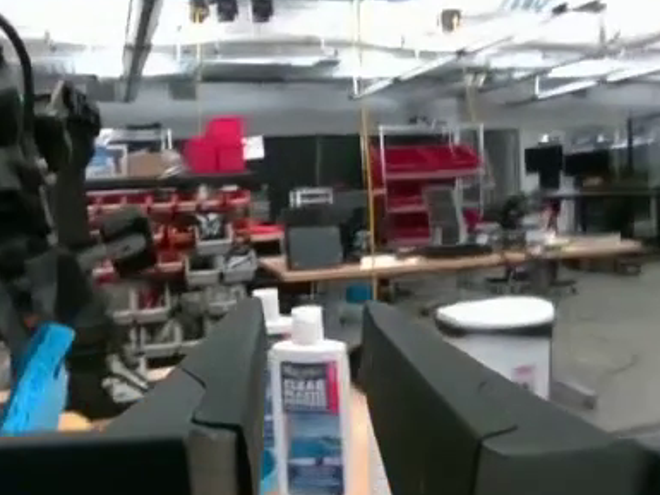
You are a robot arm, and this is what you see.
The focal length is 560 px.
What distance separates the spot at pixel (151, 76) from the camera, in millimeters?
4752 millimeters or so.
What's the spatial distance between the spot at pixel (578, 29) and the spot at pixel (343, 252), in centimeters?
Somewhere around 386.1 centimeters.
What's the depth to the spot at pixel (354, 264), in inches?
Its depth is about 101.6 inches.
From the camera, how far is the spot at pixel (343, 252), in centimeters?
Roughly 266.4 centimeters.
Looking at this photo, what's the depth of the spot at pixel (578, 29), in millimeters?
It's about 5183 millimeters away.
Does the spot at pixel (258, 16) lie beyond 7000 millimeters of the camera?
No
